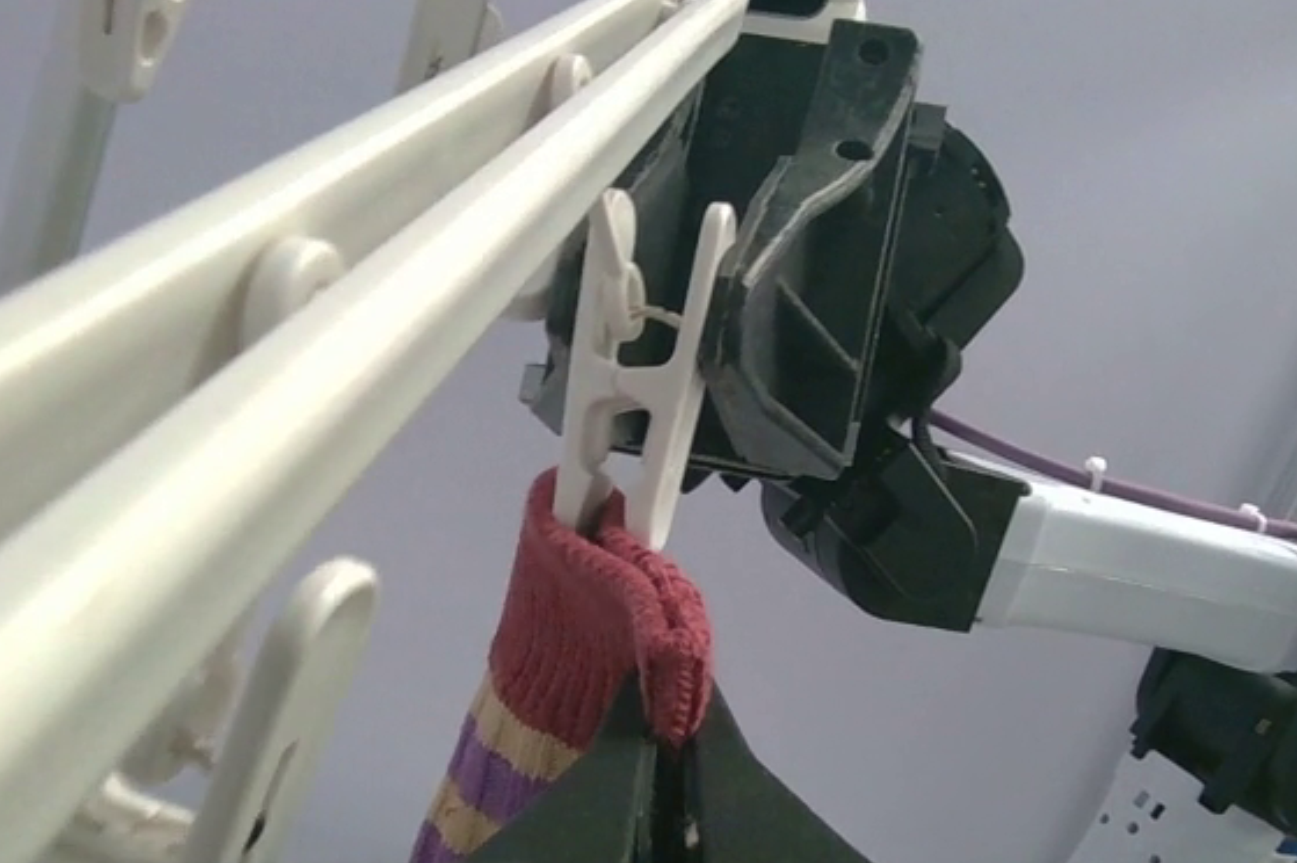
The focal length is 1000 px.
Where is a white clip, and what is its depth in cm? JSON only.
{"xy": [609, 388], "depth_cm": 15.6}
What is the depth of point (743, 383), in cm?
18.7
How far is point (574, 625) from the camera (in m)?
0.136
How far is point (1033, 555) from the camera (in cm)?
37.2
